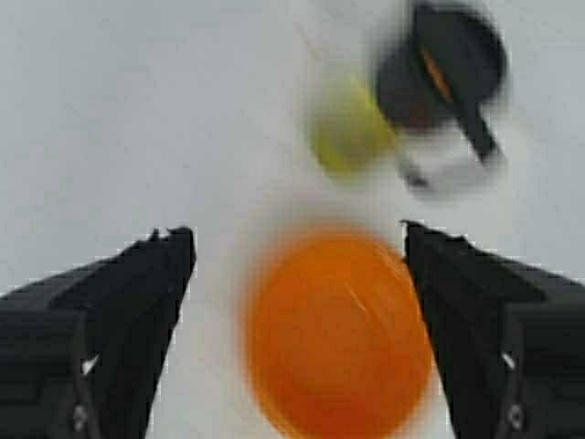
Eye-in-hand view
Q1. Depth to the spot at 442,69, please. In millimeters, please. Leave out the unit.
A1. 347

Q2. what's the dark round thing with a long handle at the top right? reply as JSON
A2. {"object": "toy-like pan"}

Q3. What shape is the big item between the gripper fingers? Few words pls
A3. round, like a disc

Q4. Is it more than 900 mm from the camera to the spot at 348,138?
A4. No.

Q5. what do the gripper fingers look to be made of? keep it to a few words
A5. black plastic or rubber

